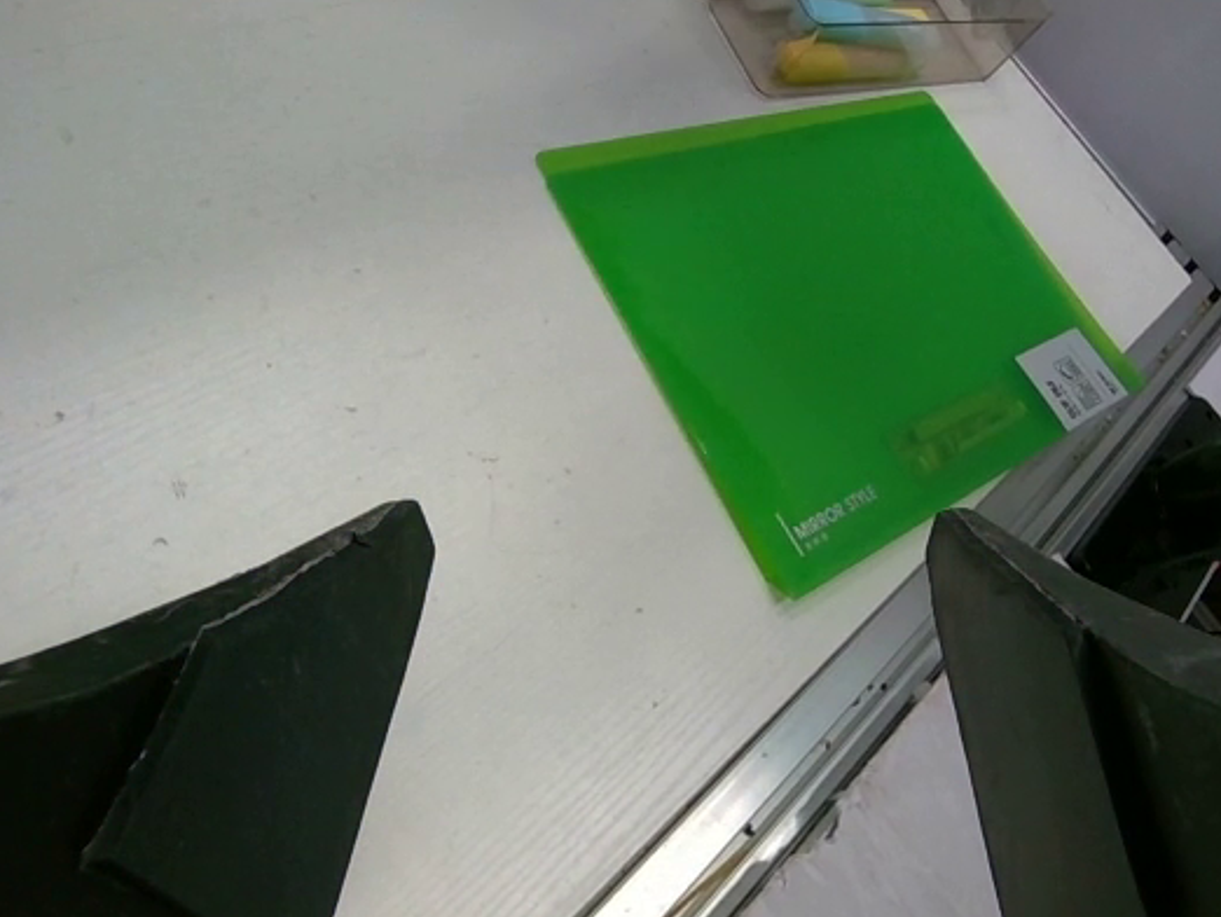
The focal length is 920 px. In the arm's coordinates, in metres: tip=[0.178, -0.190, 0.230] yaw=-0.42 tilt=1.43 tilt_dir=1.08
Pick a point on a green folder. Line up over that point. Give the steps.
Green folder: pixel (826, 284)
Where the gripper would land: (409, 748)
Offset right in the picture ≈ 0.180 m
Offset up in the picture ≈ 0.258 m
Picture right, in the arm's axes = (cos(yaw), sin(yaw)) = (cos(-0.42), sin(-0.42)) = (0.913, -0.408)
Picture up, in the arm's axes = (-sin(yaw), cos(yaw)) = (0.408, 0.913)
Move = offset right × picture right + offset up × picture up = 0.180 × (0.913, -0.408) + 0.258 × (0.408, 0.913) = (0.270, 0.162) m
Target = tip + move = (0.178, -0.190) + (0.270, 0.162) = (0.448, -0.028) m
Length of the move = √(0.270² + 0.162²) = 0.315 m
Lined up already (within 0.02 m)? 0.315 ≥ 0.02, so no
